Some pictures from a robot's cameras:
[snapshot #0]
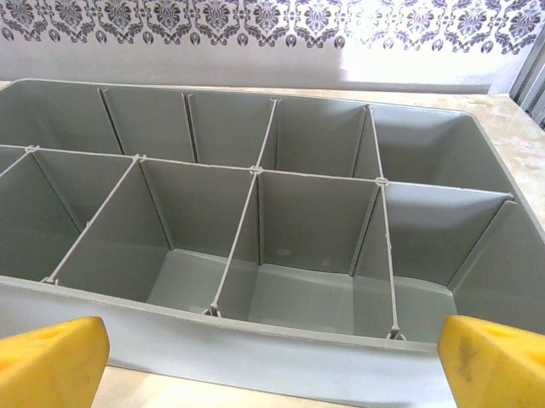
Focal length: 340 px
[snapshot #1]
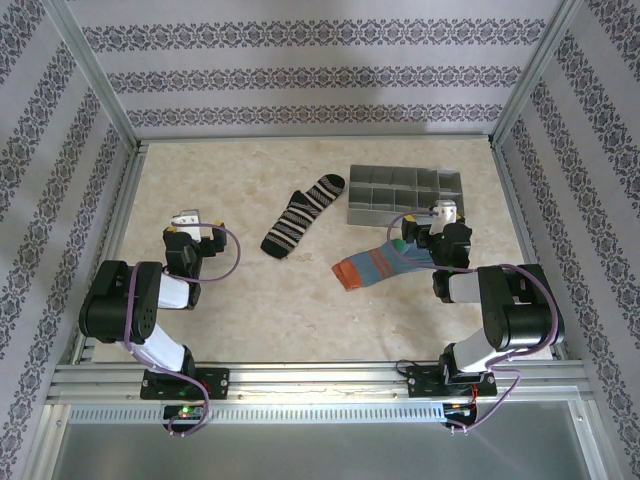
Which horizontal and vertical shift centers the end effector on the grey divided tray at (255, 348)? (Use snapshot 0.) 0.6 cm left; 2.3 cm down
